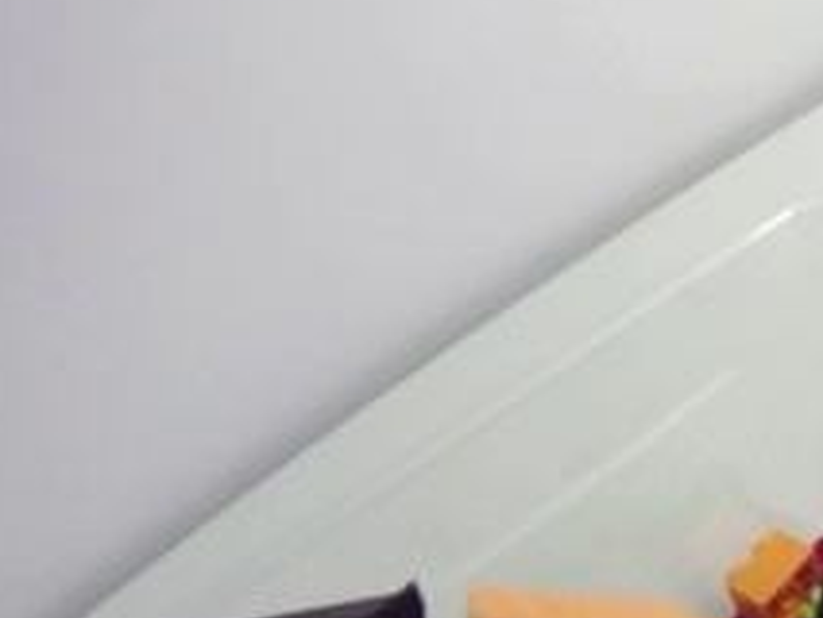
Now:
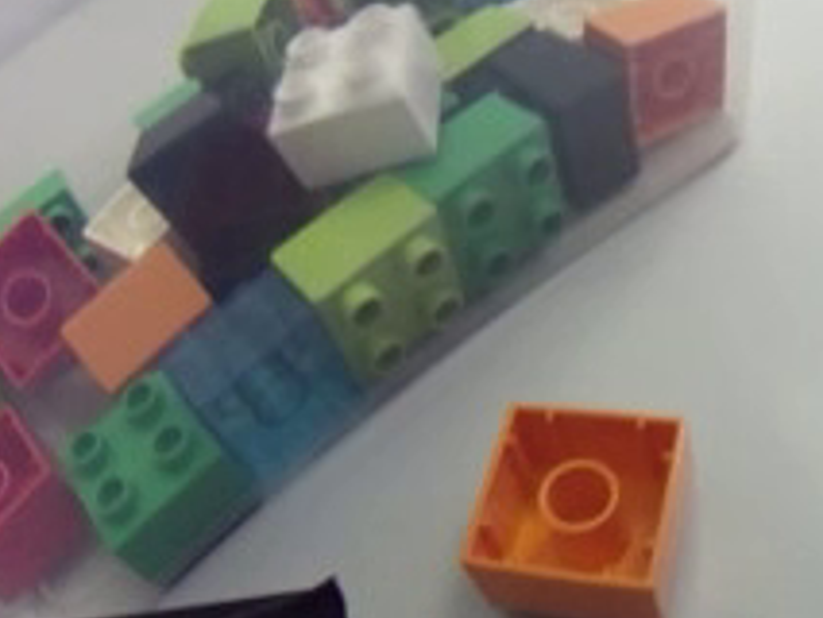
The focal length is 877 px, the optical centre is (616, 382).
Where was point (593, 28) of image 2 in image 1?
out of view
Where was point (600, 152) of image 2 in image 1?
out of view
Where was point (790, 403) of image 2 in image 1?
out of view
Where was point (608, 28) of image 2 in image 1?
out of view
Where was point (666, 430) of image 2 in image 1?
out of view
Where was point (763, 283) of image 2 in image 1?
out of view
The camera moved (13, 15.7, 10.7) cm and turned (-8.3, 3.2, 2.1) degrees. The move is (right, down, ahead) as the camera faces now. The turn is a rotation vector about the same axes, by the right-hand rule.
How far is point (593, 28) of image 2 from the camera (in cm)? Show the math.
In image 1: out of view, so can't triangulate
Depth by eye ~ 16.0 cm
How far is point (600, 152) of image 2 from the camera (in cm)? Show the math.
In image 1: out of view, so can't triangulate
Depth by eye ~ 18.5 cm
